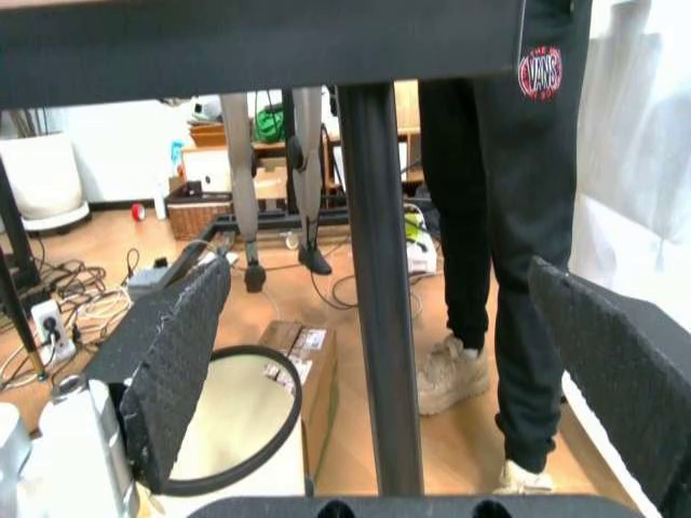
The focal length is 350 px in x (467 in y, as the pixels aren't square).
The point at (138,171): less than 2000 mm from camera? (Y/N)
N.
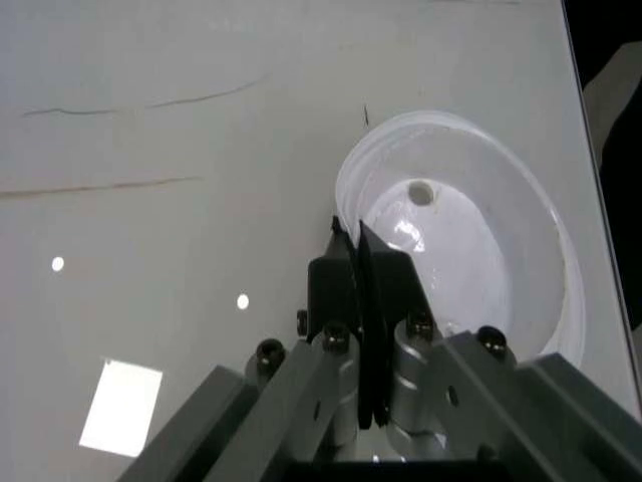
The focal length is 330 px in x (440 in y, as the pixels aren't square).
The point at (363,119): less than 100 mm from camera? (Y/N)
N.
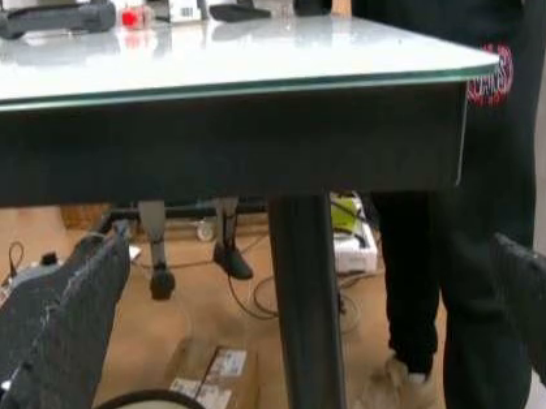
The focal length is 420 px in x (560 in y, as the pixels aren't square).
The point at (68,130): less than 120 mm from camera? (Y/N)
N.
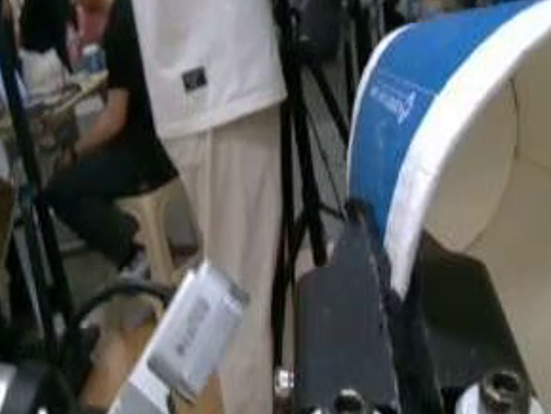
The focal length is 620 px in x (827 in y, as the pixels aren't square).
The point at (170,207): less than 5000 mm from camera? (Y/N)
Y.
